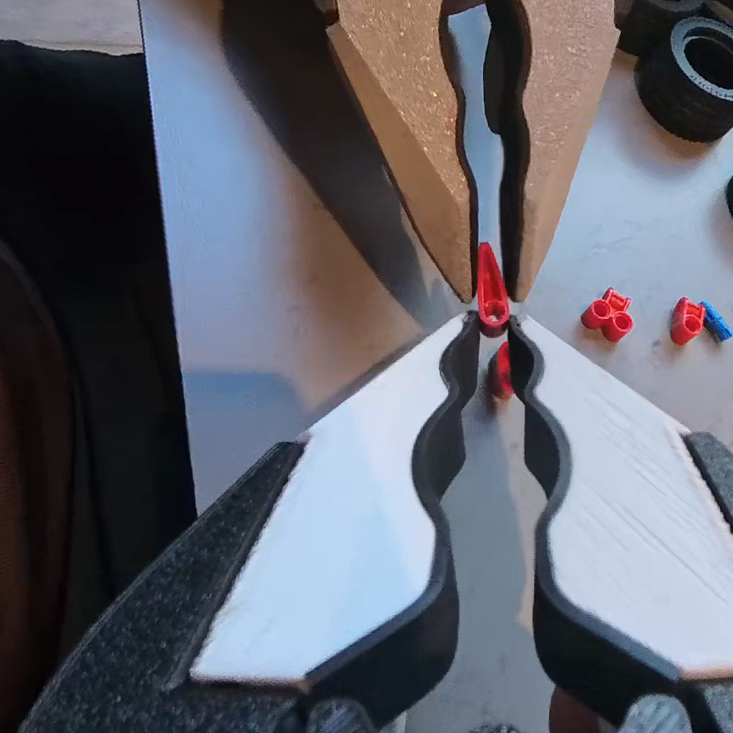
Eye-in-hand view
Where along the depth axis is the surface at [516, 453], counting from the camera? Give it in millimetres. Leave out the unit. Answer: 172
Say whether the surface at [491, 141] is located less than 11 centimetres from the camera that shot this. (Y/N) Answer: N
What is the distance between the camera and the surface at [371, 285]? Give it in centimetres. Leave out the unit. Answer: 18.9
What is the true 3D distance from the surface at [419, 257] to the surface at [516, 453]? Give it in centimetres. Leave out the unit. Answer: 6.8
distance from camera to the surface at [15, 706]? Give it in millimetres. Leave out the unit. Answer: 215
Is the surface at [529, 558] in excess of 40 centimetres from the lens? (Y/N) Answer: N
